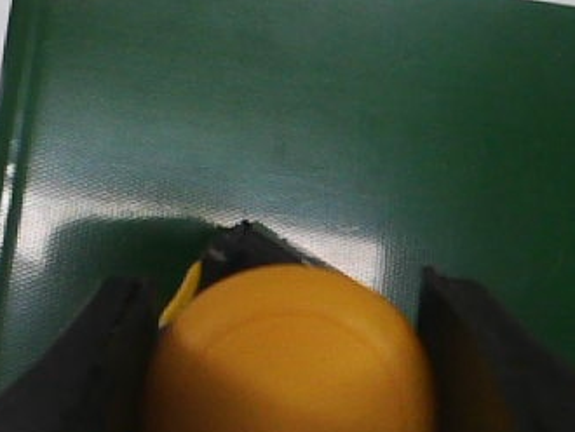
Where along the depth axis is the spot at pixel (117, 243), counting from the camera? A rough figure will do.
8 inches
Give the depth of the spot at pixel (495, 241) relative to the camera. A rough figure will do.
8 inches
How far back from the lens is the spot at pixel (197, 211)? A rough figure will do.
8 inches
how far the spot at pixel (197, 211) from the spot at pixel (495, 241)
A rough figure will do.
3 inches
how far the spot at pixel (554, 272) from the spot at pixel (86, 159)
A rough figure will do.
5 inches
